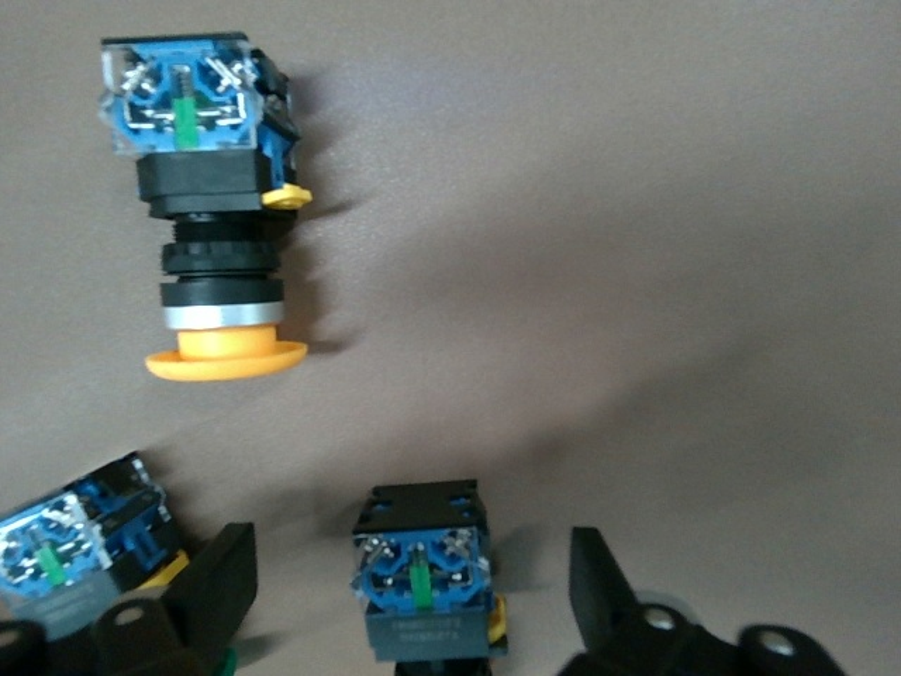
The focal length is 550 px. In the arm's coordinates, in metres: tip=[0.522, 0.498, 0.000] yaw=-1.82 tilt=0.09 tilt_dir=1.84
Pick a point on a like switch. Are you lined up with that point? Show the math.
Like switch: pixel (421, 585)
Where the gripper would land: (418, 538)
Error right in the picture ≈ 0.003 m
Error up in the picture ≈ -0.001 m
Picture right, in the arm's axes = (cos(yaw), sin(yaw)) = (cos(-1.82), sin(-1.82)) = (-0.247, -0.969)
Picture up, in the arm's axes = (-sin(yaw), cos(yaw)) = (0.969, -0.247)
Move = error right × picture right + error up × picture up = 0.003 × (-0.247, -0.969) + (-0.001) × (0.969, -0.247) = (-0.002, -0.003) m
Goal = tip + move = (0.522, 0.498) + (-0.002, -0.003) = (0.520, 0.495) m
Length of the move = √((-0.002)² + (-0.003)²) = 0.004 m
Lined up (within 0.02 m)? 0.004 < 0.02, so yes
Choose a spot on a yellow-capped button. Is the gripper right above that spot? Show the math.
Yellow-capped button: pixel (204, 210)
Where the gripper would land: (418, 538)
Error right in the picture ≈ -0.044 m
Error up in the picture ≈ 0.095 m
Picture right, in the arm's axes = (cos(yaw), sin(yaw)) = (cos(-1.82), sin(-1.82)) = (-0.247, -0.969)
Picture up, in the arm's axes = (-sin(yaw), cos(yaw)) = (0.969, -0.247)
Move = error right × picture right + error up × picture up = -0.044 × (-0.247, -0.969) + 0.095 × (0.969, -0.247) = (0.103, 0.019) m
Goal = tip + move = (0.522, 0.498) + (0.103, 0.019) = (0.625, 0.517) m
Length of the move = √(0.103² + 0.019²) = 0.105 m
Lined up (within 0.02 m)? 0.105 ≥ 0.02, so no
